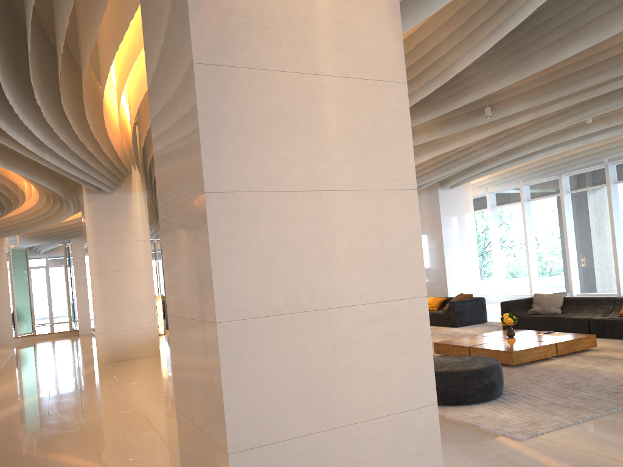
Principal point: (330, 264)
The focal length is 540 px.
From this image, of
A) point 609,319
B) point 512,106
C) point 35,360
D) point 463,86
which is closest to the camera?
point 463,86

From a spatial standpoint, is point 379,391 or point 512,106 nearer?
point 379,391

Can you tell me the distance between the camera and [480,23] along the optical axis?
5131mm

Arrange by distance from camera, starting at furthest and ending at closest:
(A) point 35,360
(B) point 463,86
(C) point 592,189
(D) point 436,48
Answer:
(C) point 592,189
(A) point 35,360
(B) point 463,86
(D) point 436,48

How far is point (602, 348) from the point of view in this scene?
7.62 meters

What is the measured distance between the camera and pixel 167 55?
308cm

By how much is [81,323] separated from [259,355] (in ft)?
62.9

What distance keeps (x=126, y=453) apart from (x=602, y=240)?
12805mm

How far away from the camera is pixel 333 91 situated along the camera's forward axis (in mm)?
2923

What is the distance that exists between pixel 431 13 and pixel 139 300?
29.6 feet

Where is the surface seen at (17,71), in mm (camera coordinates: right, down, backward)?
(-3717, -2297, -6411)

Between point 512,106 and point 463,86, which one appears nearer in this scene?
point 463,86

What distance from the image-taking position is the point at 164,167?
133 inches

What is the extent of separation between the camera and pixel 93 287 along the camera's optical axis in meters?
11.1

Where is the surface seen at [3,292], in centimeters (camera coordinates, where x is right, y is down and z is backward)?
(-1142, 98, -1885)

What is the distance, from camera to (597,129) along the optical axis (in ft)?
31.3

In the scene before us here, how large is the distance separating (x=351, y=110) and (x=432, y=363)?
1.50 m

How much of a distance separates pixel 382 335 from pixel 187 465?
5.17 feet

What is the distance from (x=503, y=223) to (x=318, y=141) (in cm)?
1497

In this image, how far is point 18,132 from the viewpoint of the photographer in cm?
703

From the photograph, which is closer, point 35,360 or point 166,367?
point 166,367

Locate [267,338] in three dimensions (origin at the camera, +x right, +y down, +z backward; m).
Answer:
(-0.31, 0.37, -2.68)

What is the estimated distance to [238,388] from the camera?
8.52 feet
